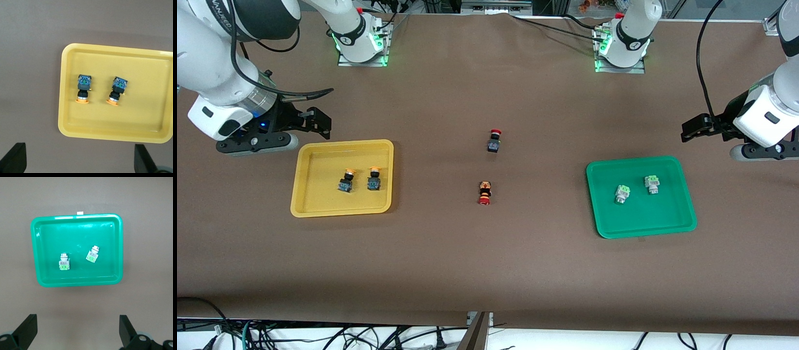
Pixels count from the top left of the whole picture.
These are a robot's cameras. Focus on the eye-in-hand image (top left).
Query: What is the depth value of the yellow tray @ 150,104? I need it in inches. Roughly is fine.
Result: 21 in.
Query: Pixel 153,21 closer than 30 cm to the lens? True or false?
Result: False.
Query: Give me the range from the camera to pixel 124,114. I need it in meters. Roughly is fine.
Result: 0.55 m.
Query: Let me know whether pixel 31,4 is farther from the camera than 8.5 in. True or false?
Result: True.
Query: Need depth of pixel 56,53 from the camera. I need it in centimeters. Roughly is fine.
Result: 52 cm.
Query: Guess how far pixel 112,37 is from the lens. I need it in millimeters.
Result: 509 mm.
